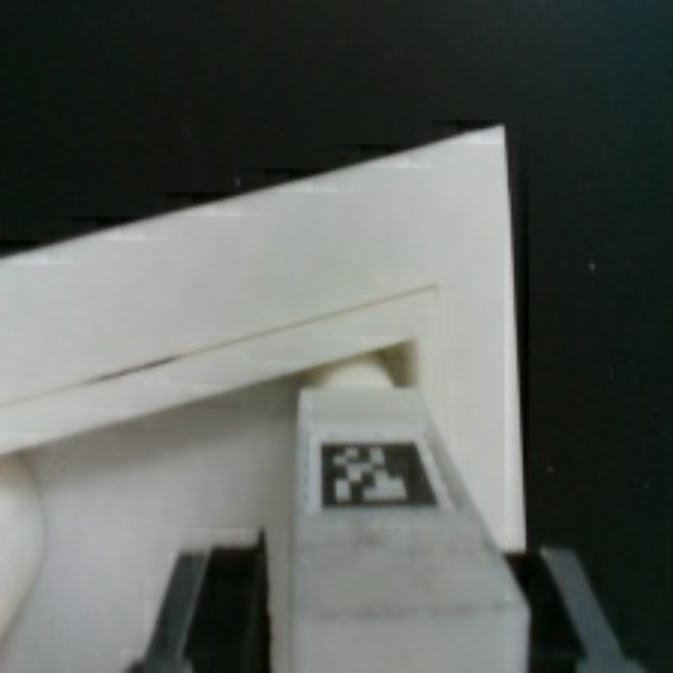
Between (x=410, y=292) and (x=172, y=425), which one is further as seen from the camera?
(x=172, y=425)

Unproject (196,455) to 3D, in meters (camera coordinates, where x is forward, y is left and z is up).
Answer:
(0.153, 0.047, -0.023)

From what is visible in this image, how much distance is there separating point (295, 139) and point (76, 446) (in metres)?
0.088

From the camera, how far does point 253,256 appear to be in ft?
0.399

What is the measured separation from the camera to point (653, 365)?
0.166 m

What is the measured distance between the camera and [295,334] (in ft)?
0.411

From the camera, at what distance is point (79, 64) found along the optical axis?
14.1 centimetres

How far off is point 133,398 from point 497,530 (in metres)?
0.101

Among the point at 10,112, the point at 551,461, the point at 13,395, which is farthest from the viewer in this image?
the point at 551,461

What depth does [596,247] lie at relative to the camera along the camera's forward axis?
0.160 metres

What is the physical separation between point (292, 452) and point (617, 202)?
11.8cm

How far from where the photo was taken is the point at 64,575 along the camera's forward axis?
0.154 metres

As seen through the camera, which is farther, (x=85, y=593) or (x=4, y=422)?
(x=85, y=593)

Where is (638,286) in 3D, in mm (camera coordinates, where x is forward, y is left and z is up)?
(163, -101, 8)

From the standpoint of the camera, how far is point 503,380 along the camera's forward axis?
0.130 m

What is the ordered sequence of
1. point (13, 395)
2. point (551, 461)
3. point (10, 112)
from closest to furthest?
point (13, 395) → point (10, 112) → point (551, 461)

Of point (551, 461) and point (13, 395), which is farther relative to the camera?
point (551, 461)

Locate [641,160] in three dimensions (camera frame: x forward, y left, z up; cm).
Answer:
(15.8, -10.0, 3.2)

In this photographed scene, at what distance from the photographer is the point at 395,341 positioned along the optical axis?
0.127m

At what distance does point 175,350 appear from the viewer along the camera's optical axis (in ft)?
0.402

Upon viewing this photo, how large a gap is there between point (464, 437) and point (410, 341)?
0.022m

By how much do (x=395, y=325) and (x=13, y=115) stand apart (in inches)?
4.63

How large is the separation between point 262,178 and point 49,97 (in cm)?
6.3
